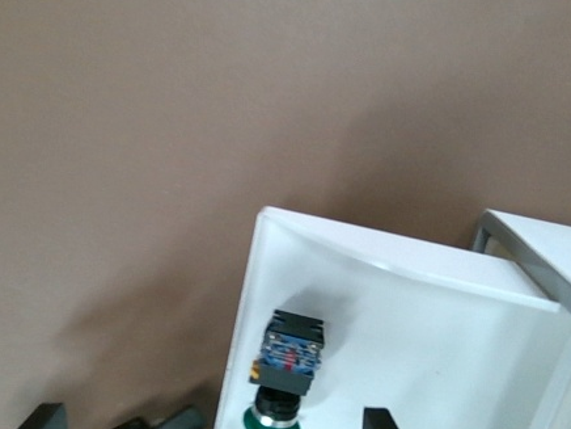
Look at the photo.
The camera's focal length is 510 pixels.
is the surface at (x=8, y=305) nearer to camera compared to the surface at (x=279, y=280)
No.

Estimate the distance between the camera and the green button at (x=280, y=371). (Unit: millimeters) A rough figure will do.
302 mm.

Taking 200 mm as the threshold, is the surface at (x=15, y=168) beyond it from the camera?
Yes.

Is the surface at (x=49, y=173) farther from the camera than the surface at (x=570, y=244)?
Yes.

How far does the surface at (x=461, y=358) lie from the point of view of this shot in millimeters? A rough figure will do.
323 mm.

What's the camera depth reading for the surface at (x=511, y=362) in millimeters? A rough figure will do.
319 mm.

